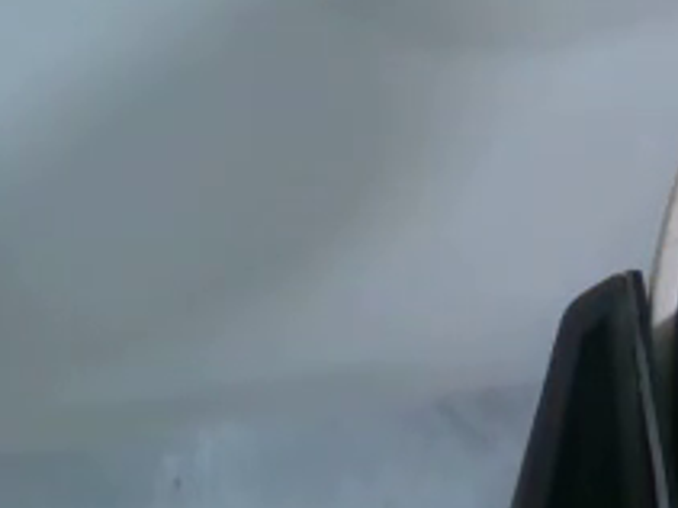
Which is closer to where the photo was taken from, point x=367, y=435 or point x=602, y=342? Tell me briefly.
Of point x=367, y=435 and point x=602, y=342, the one in front from the camera's view is point x=602, y=342.
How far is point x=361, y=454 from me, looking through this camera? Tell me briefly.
Point x=361, y=454 has a depth from the camera of 77.3 cm.
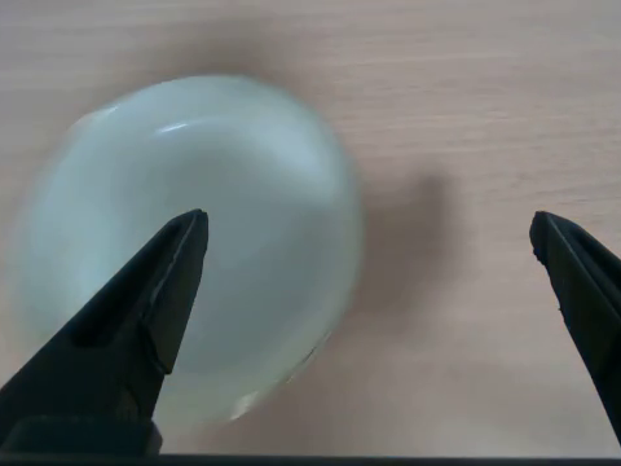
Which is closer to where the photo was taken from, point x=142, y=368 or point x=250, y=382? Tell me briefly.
Of point x=142, y=368 and point x=250, y=382, the one in front from the camera's view is point x=142, y=368.
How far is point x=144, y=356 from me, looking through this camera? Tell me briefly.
Point x=144, y=356 has a depth from the camera of 8.3 cm.
